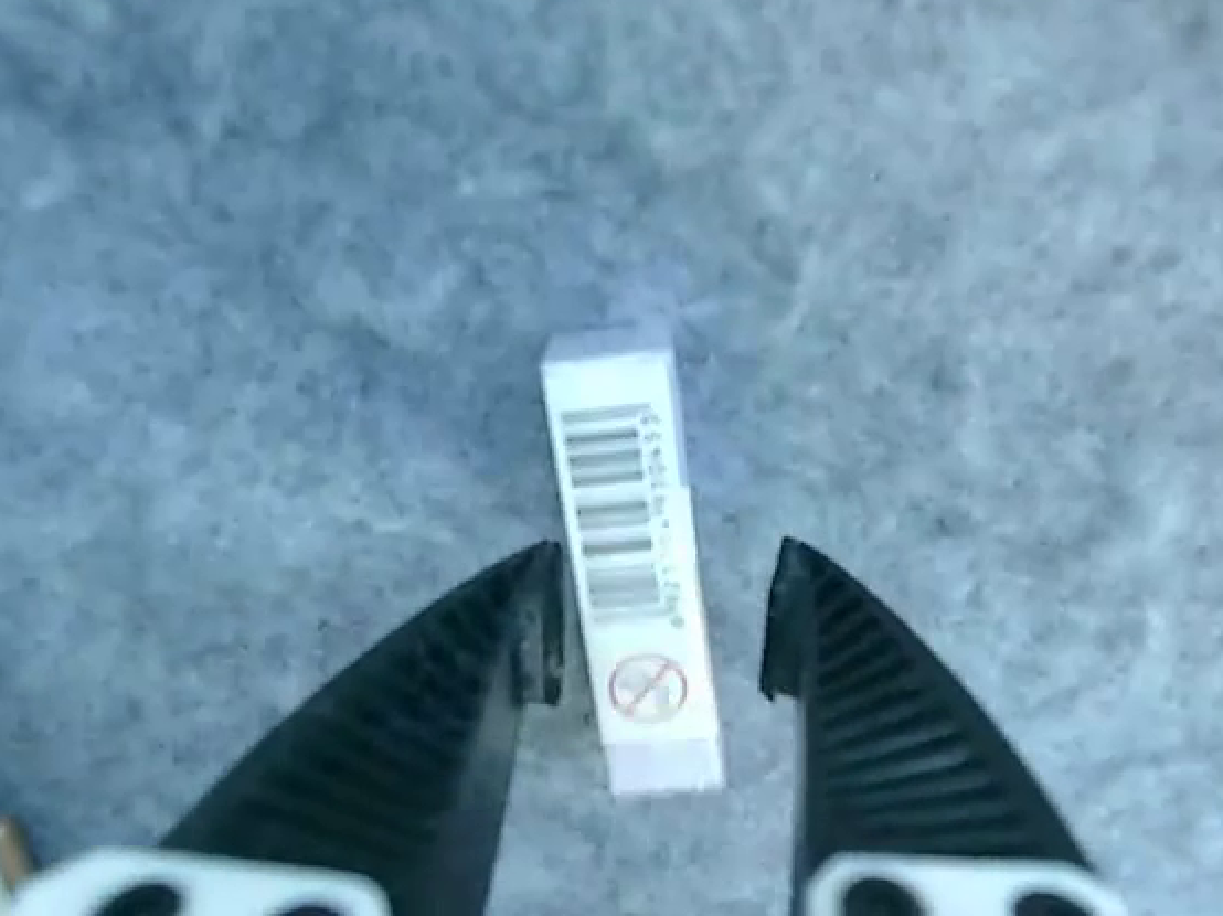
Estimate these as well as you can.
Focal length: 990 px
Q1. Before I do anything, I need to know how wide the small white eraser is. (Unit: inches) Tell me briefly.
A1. About 0.6 inches.

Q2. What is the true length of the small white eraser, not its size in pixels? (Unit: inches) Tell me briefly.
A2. 2.5 inches.

